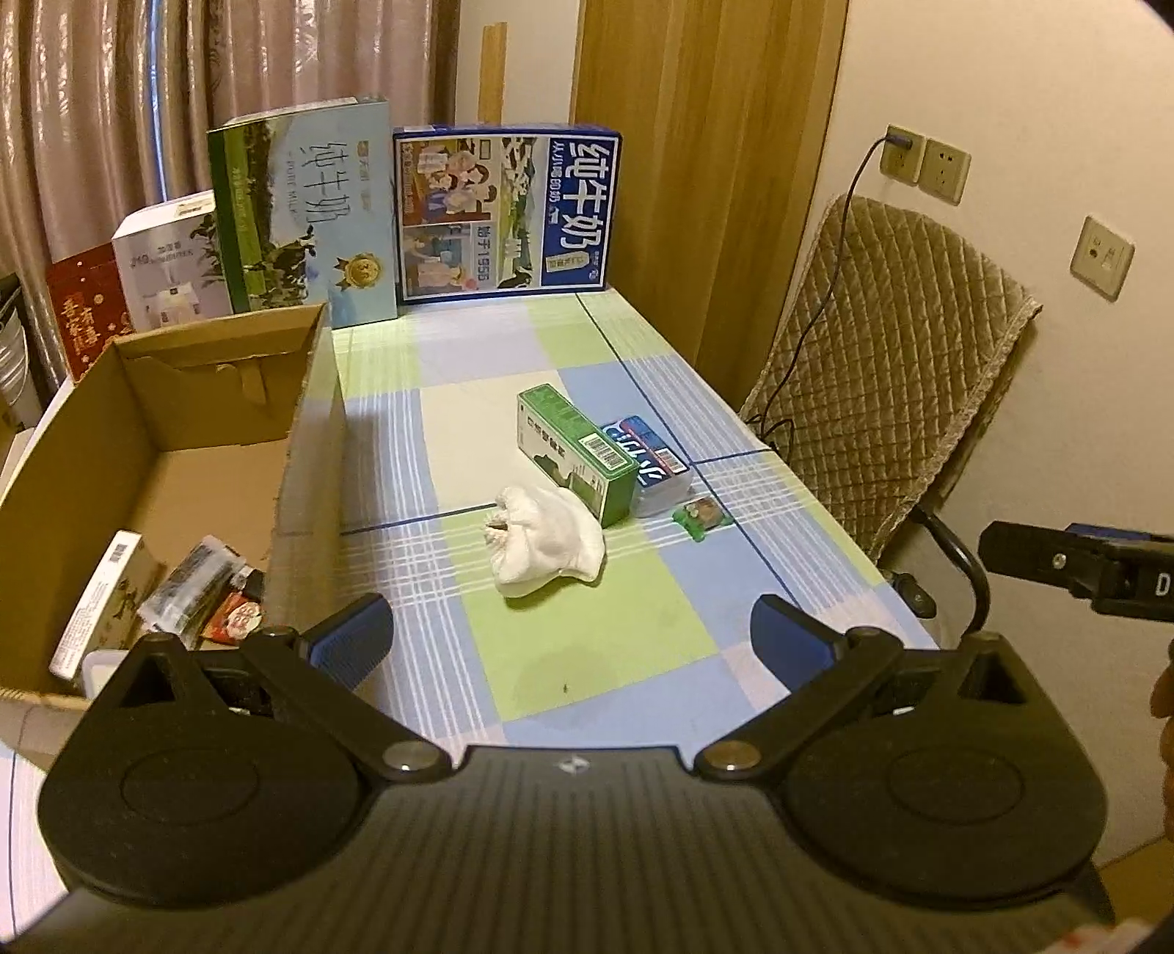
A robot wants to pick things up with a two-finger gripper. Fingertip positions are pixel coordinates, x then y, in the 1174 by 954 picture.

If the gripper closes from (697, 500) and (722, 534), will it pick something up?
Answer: Yes

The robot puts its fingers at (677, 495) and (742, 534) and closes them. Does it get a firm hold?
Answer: No

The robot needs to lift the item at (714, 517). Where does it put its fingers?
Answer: [[674, 540], [725, 499]]

